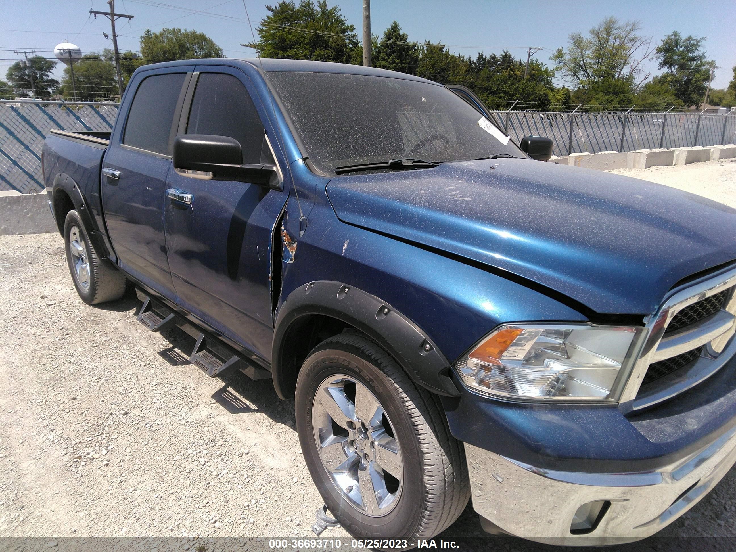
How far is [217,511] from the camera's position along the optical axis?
237 centimetres

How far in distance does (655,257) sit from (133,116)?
352cm

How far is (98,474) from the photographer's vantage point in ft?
8.55

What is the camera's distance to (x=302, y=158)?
2279 millimetres

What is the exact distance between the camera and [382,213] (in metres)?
1.90

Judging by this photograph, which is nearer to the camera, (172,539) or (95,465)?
(172,539)

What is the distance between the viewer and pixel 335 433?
86.7 inches

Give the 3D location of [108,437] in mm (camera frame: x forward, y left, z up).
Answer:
(2896, 1460, -905)

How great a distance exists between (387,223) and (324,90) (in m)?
1.15

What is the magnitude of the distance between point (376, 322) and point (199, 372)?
7.66ft

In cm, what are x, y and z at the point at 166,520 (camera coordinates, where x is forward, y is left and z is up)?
(231, 90, -110)

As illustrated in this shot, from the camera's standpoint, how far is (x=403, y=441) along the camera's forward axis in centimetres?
174

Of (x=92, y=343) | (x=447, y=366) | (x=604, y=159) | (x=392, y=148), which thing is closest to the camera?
(x=447, y=366)

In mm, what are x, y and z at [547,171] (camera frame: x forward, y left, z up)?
(2480, -861, 505)

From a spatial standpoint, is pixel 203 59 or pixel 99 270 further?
pixel 99 270

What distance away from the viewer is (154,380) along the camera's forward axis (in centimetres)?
354

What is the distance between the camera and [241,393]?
3.36m

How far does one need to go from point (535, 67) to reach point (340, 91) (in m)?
80.9

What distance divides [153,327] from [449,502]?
2.55 m

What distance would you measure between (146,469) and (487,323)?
6.74 ft

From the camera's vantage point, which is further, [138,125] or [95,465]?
[138,125]

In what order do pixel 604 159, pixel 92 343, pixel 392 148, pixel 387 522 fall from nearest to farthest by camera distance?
1. pixel 387 522
2. pixel 392 148
3. pixel 92 343
4. pixel 604 159

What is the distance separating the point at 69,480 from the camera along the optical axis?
2.56m
